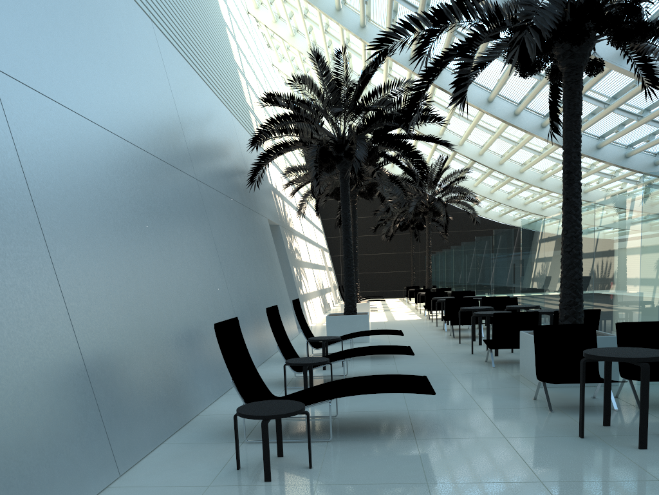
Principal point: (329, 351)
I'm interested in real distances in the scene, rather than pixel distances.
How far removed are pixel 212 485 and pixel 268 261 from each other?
33.1ft

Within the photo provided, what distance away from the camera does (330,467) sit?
457 centimetres

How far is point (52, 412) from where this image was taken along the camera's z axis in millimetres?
3891

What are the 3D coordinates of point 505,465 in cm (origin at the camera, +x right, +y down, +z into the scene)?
(140, 90, 446)

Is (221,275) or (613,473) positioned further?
(221,275)

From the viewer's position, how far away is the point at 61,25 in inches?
220

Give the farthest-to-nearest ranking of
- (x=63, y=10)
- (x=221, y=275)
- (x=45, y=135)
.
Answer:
(x=221, y=275) → (x=63, y=10) → (x=45, y=135)

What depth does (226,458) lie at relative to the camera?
492 cm

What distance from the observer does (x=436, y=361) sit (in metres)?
9.88

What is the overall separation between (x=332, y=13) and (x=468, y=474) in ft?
60.3

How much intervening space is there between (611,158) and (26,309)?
19.2 meters

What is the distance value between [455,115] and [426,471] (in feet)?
65.9

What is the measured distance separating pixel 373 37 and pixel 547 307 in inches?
451

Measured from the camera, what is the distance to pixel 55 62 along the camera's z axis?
17.3ft

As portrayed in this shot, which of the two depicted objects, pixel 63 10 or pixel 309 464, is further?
pixel 63 10

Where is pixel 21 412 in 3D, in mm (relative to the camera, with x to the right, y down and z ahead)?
(-1963, 387, 3576)

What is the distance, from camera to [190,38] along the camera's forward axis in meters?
11.4

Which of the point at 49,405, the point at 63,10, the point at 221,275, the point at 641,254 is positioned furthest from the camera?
the point at 221,275

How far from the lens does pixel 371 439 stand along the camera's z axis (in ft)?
17.5

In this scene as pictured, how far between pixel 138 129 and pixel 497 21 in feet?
15.0

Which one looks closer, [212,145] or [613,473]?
[613,473]

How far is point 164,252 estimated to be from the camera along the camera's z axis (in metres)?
6.84

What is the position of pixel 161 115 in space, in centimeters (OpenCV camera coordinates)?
(-243, -342, 812)
